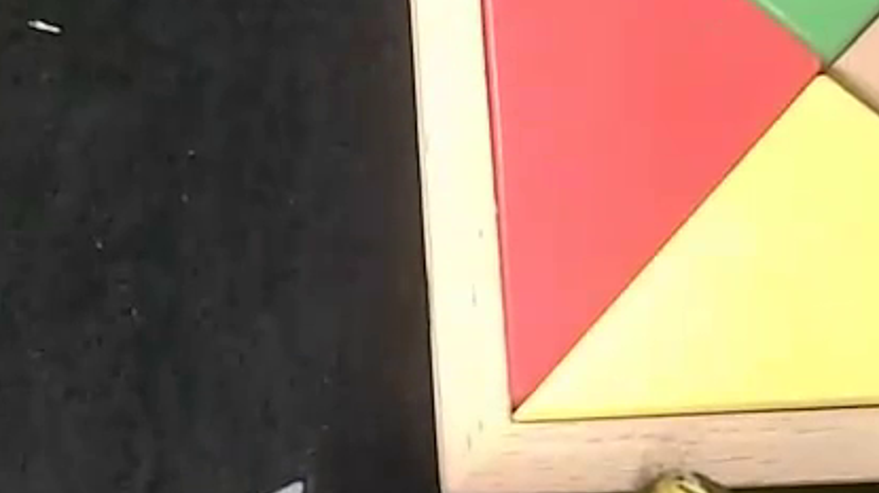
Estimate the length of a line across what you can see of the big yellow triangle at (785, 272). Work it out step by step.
Actual span ≈ 4.1 cm
Opposite edges: (778, 121), (792, 407)
Span in the image = √((792 − 778)² + (407 − 121)²) = 286 px
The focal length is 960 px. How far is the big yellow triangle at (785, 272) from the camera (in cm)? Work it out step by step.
Distance = focal length × actual span / span in the image = 960 × 4.1 / 286 = 13.8 cm
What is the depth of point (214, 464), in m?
0.139
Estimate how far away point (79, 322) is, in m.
0.142
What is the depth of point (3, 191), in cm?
14.5
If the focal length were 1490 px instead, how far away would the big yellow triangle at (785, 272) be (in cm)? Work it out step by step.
Distance = focal length × actual span / span in the image = 1490 × 4.1 / 286 = 21.4 cm
